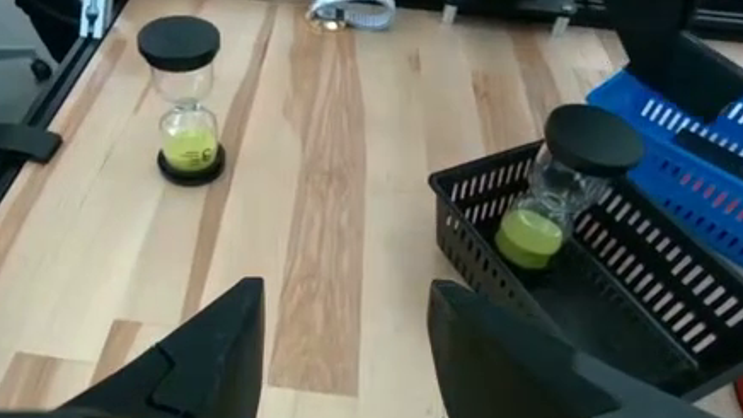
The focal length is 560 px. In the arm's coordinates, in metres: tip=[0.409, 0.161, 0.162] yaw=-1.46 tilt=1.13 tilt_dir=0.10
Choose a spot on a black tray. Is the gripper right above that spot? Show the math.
Black tray: pixel (638, 296)
Going straight down, the gripper lands: below the image
Offset right in the image ≈ 0.193 m
Offset up in the image ≈ 0.125 m
Image right, in the arm's axes = (cos(yaw), sin(yaw)) = (cos(-1.46), sin(-1.46)) = (0.111, -0.994)
Image up, in the arm's axes = (-sin(yaw), cos(yaw)) = (0.994, 0.111)
Move = offset right × image right + offset up × image up = 0.193 × (0.111, -0.994) + 0.125 × (0.994, 0.111) = (0.146, -0.178) m
Goal = tip + move = (0.409, 0.161) + (0.146, -0.178) = (0.555, -0.017) m
Distance to move = √(0.146² + (-0.178)²) = 0.230 m
Lined up (within 0.02 m)? 0.230 ≥ 0.02, so no
